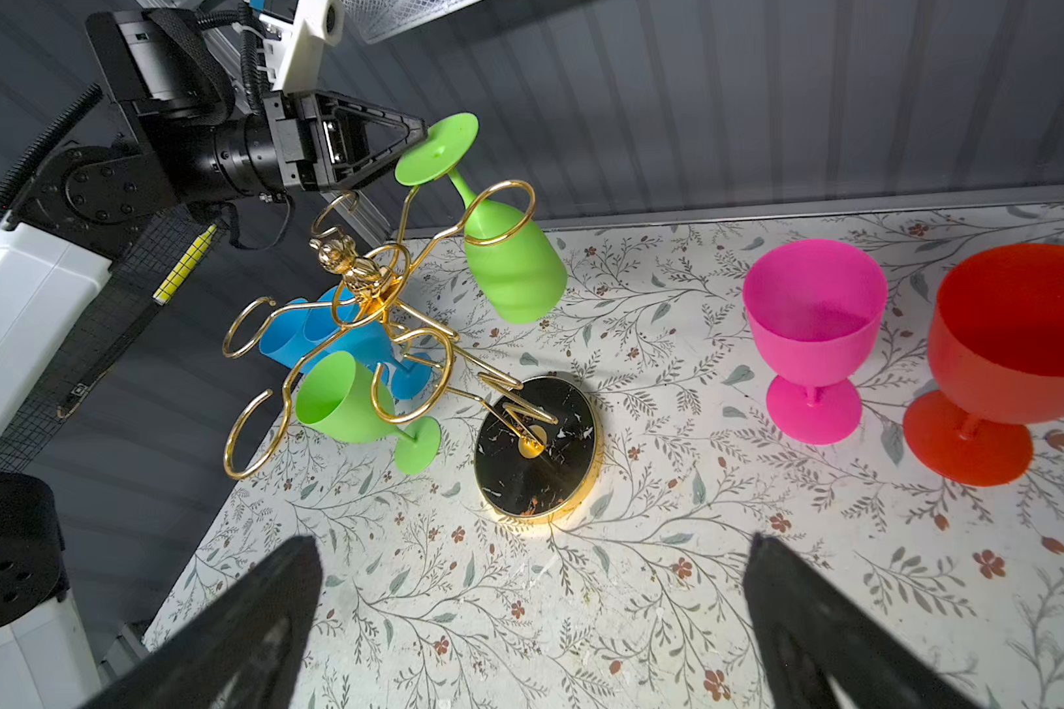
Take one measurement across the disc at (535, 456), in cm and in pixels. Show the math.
True size ≈ 15.0 cm
Opposite edges: (486, 501), (591, 407)
Apparent size = √((591 − 486)² + (501 − 407)²) = 141 px
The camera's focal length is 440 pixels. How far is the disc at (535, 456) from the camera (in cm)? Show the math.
Distance = focal length × true size ÷ apparent size = 440 × 15.0 ÷ 141 = 46.8 cm
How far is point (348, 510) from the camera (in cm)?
58.6
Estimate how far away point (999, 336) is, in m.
0.287
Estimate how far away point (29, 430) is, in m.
0.469
